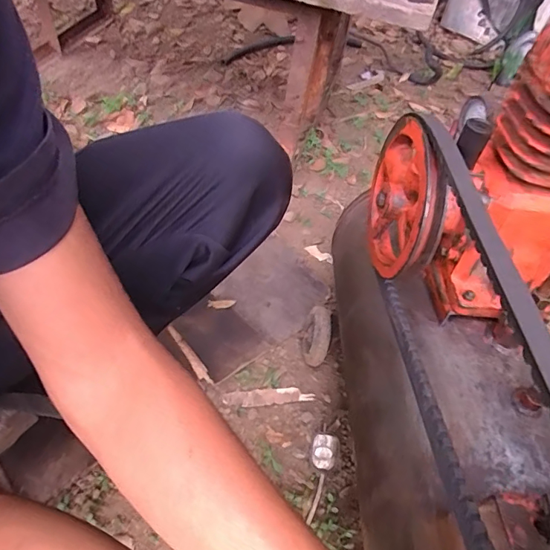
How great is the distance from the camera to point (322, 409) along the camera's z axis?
668mm

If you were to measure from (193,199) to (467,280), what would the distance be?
27.2 cm

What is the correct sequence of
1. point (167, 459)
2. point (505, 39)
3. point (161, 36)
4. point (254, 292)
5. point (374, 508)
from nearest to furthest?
point (167, 459) → point (374, 508) → point (254, 292) → point (161, 36) → point (505, 39)

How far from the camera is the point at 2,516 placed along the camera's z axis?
29.7cm

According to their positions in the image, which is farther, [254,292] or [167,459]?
[254,292]

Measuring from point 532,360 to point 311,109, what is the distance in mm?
1002

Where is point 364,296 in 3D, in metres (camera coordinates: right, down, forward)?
(0.110, 0.027, 0.540)

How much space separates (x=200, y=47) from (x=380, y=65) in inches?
21.95

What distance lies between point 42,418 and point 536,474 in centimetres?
57.7

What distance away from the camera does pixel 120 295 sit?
0.914 feet

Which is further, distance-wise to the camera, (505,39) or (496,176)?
(505,39)

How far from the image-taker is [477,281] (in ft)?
1.390

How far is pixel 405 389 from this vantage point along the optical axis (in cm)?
42.6

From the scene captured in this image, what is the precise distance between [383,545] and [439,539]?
63 millimetres

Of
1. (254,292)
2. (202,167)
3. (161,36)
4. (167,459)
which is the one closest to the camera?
(167,459)

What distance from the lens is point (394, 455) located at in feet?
1.323

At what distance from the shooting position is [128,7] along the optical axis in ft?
4.343

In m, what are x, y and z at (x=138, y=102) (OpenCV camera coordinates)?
(-0.329, -0.415, 1.056)

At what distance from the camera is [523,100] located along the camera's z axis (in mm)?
342

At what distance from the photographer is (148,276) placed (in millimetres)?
398

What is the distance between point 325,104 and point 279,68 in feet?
0.735

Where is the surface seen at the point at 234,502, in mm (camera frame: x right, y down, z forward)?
(-24, 133, 255)

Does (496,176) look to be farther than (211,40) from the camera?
No
